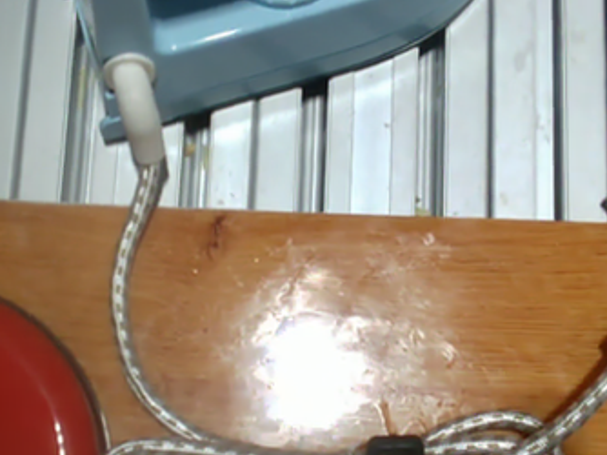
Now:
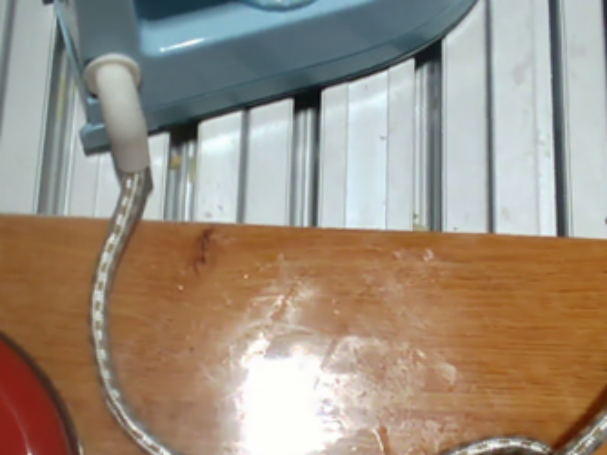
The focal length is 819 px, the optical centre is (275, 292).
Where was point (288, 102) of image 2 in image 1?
[296, 92]
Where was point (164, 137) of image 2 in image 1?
[179, 126]
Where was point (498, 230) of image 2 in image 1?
[496, 214]
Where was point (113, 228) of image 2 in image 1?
[131, 216]
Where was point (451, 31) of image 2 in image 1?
[454, 20]
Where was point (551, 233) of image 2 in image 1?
[548, 217]
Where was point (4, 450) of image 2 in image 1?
[34, 424]
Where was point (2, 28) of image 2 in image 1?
[24, 22]
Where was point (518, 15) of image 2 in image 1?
[520, 2]
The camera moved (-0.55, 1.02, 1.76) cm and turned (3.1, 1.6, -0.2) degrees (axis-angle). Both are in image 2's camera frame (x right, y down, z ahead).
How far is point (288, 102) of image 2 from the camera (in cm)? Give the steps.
In image 1: (296, 92)
Lens distortion: small
With the camera's turn undone = (296, 92) rotated by (-3.1, -1.6, 0.2) degrees = (274, 138)
Disparity in y = 138 - 102 = 36 px
Pixels from centre = 138 - 292 = -154 px
Depth = (focal length * move down - pixels from centre * move ahead) / disparity = (819 * 1.02 - (-154) * 1.76) / 36 = (835.38 - (-271.04)) / 36 = 1106.42 / 36 = 30.7 cm
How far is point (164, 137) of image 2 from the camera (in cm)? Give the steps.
In image 1: (179, 126)
Lens distortion: small
With the camera's turn undone = (179, 126) rotated by (-3.1, -1.6, 0.2) degrees = (157, 171)
Disparity in y = 171 - 137 = 34 px
Pixels from centre = 171 - 292 = -121 px
Depth = (focal length * move down - pixels from centre * move ahead) / disparity = (819 * 1.02 - (-121) * 1.76) / 34 = (835.38 - (-212.96)) / 34 = 1048.34 / 34 = 30.8 cm
